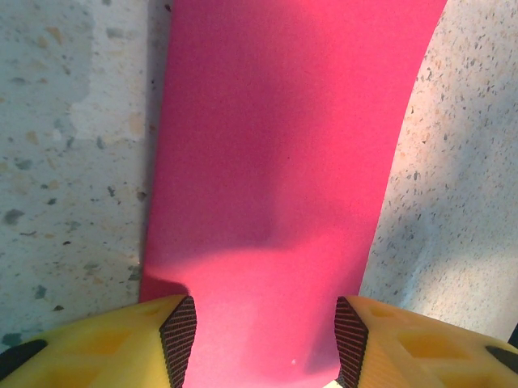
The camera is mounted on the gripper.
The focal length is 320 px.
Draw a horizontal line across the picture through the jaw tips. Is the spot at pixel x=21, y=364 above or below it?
below
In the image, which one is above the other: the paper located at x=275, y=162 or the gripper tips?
the paper located at x=275, y=162
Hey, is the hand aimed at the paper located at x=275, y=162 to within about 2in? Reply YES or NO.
YES
